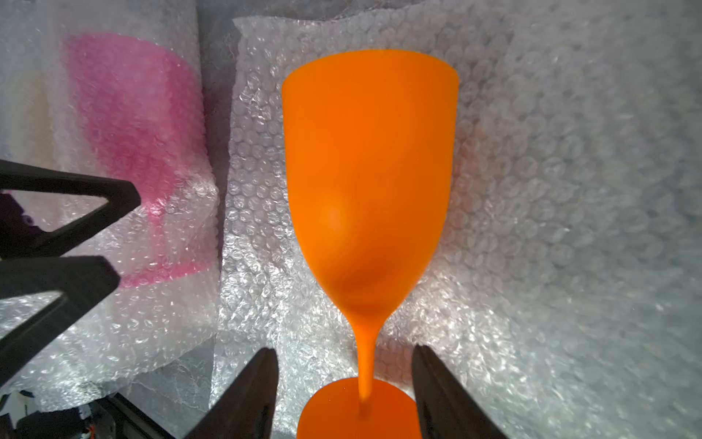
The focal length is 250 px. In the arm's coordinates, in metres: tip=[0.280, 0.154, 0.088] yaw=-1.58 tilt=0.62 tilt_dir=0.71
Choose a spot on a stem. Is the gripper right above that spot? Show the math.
Stem: pixel (365, 361)
Where the gripper would land: (361, 341)
Offset right in the picture ≈ 0.001 m
Offset up in the picture ≈ -0.009 m
Picture right, in the arm's axes = (cos(yaw), sin(yaw)) = (cos(-1.58), sin(-1.58)) = (-0.009, -1.000)
Picture up, in the arm's axes = (-sin(yaw), cos(yaw)) = (1.000, -0.009)
Move = offset right × picture right + offset up × picture up = 0.001 × (-0.009, -1.000) + (-0.009) × (1.000, -0.009) = (-0.009, -0.001) m
Target = tip + move = (0.280, 0.154) + (-0.009, -0.001) = (0.271, 0.153) m
Length of the move = √((-0.009)² + (-0.001)²) = 0.009 m
Lined up (within 0.02 m)? 0.009 < 0.02, so yes
